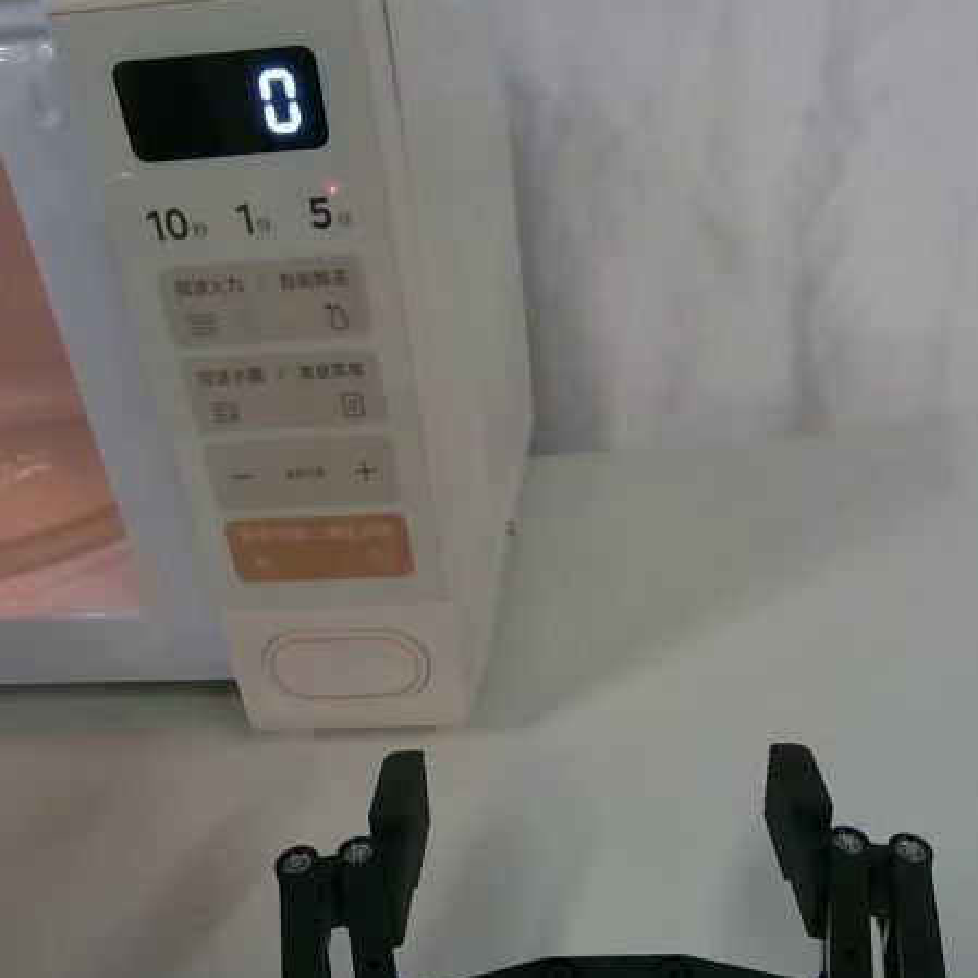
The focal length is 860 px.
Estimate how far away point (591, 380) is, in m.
0.605
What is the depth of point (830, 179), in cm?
55.4
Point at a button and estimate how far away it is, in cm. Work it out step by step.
Location: (371, 663)
Edge pixels: (264, 664), (428, 664)
Apparent size = 428 - 264 = 164 px
True size: about 5.6 cm
Distance from the camera = focal length * true size / apparent size = 860 * 5.6 / 164 = 29.4 cm
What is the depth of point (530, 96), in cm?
52.8
